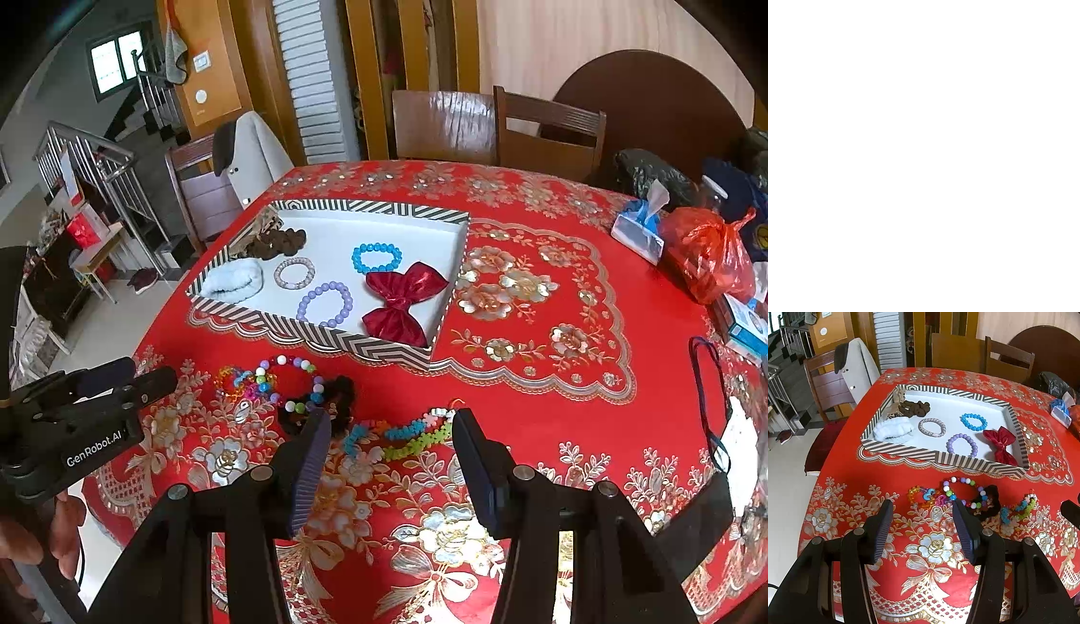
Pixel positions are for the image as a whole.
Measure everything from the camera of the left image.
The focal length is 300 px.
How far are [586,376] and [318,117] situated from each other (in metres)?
1.193

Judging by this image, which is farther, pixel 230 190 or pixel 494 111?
pixel 230 190

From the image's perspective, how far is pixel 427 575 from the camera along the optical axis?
0.166m

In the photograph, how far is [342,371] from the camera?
27.7 cm

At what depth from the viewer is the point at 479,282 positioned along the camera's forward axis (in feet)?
1.081

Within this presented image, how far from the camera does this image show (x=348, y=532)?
0.626ft

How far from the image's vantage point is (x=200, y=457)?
23.1cm

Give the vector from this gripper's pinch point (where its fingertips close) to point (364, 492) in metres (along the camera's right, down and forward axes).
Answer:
(-0.019, 0.081, 0.081)

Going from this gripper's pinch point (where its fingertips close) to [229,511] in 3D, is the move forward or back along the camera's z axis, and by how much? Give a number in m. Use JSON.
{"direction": "back", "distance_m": 0.070}

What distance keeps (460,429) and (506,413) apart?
0.152 m

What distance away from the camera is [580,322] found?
28.3cm

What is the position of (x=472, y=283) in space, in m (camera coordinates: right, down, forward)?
(0.099, -0.067, 0.329)

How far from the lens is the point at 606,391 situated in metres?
0.232

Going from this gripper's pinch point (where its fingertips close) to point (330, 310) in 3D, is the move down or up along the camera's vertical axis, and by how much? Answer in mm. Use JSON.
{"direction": "up", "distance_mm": 69}

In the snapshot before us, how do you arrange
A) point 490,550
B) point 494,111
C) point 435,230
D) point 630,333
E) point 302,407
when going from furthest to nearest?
1. point 494,111
2. point 435,230
3. point 630,333
4. point 302,407
5. point 490,550

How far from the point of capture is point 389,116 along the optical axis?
865 millimetres

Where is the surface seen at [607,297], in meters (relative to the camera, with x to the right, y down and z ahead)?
(0.284, -0.057, 0.301)

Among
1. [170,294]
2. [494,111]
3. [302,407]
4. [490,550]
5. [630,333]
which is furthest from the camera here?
[170,294]

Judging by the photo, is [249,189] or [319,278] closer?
[319,278]

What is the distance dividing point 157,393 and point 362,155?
4.356 ft

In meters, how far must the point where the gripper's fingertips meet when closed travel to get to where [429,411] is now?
0.124

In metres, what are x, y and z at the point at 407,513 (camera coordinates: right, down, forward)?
(0.015, 0.130, 0.197)

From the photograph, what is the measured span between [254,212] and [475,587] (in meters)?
0.651

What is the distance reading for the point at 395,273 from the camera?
0.315 meters

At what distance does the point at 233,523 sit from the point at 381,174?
2.019 ft

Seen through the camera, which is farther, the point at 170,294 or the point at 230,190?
the point at 170,294

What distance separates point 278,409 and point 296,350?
0.228 ft
